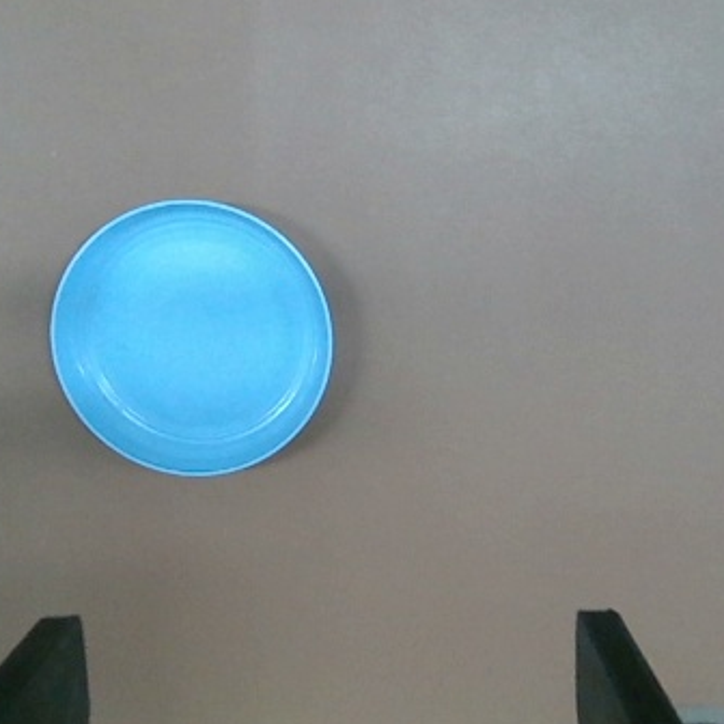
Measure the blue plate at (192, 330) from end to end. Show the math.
Physical size ≈ 19.6 cm
Edge pixels: (52, 338), (330, 338)
Apparent size = 330 - 52 = 278 px
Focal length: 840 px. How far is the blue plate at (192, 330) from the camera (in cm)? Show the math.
Distance from the camera = focal length · physical size / apparent size = 840 · 19.6 / 278 = 59.2 cm
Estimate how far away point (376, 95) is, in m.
0.573
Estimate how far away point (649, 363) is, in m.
0.607
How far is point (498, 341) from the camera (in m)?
0.604
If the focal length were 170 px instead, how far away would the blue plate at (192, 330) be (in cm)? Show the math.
Distance from the camera = focal length · physical size / apparent size = 170 · 19.6 / 278 = 12.0 cm
